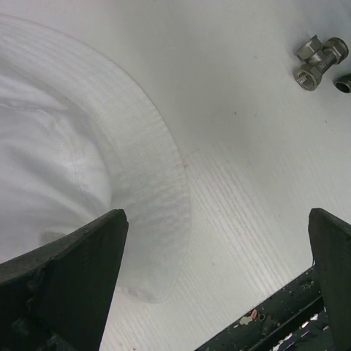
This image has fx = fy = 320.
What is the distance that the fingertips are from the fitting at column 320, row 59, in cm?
22.6 cm

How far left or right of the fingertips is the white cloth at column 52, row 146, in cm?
left by 10.5 cm

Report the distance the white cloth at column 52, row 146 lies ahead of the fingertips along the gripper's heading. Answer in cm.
6.2 cm

